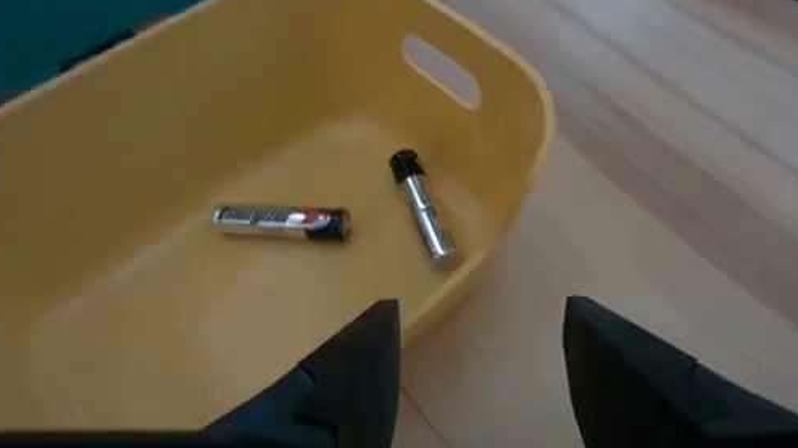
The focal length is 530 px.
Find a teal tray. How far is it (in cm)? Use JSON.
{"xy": [21, 2], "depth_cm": 19.9}
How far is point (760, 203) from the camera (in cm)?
17.0
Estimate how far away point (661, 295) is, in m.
0.15
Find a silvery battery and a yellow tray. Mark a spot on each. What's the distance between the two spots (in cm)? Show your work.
Silvery battery: at (241, 219), depth ~ 16.9 cm
Yellow tray: at (100, 316), depth ~ 16.0 cm
Gap across the image ~ 5.0 cm
Depth gap = 16.9 - 16.0 = 0.9 cm
Straight-line distance = sqrt(gap across the image**2 + depth gap**2) = sqrt(5.0**2 + 0.9**2) = 5.1 cm
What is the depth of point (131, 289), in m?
0.16
